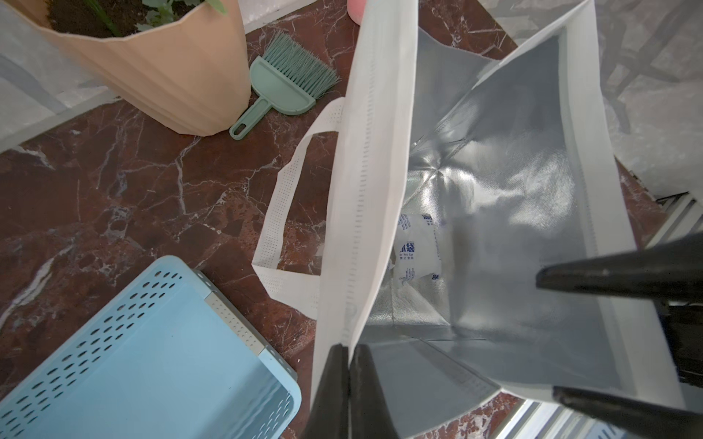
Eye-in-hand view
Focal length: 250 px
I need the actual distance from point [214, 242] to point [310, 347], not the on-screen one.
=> Looks like 7.6 in.
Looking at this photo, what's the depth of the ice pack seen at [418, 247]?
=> I'd estimate 14.1 in.
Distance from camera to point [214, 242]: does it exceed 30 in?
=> No.
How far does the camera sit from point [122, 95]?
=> About 11.2 in from the camera.
